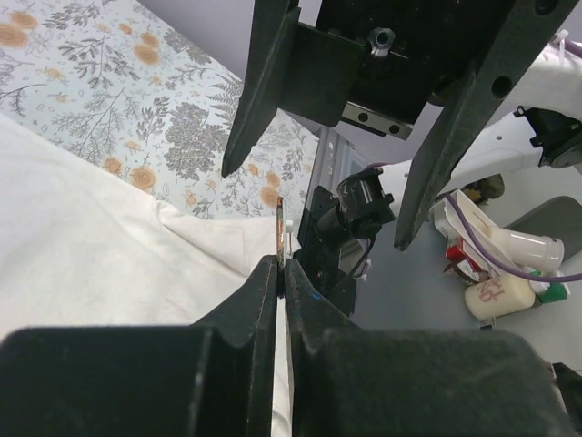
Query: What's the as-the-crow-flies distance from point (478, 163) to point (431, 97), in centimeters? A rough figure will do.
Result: 30
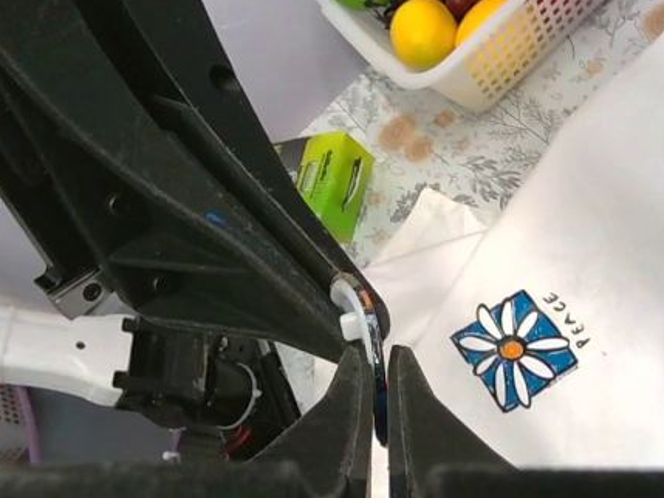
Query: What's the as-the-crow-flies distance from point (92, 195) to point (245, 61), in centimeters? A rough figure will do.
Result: 59
